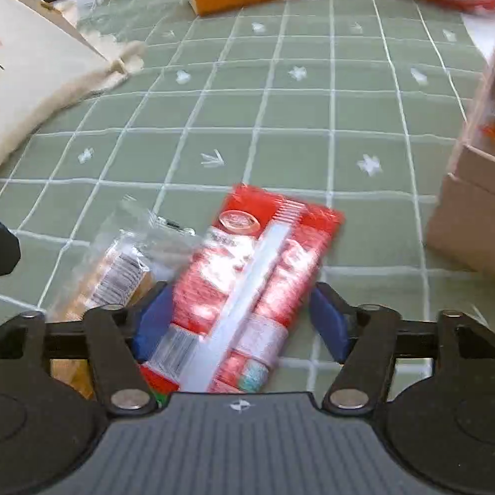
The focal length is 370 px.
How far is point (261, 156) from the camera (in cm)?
22.8
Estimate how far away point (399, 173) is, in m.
0.20
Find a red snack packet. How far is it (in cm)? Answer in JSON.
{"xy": [242, 289], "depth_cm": 16.0}
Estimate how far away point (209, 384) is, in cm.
13.6
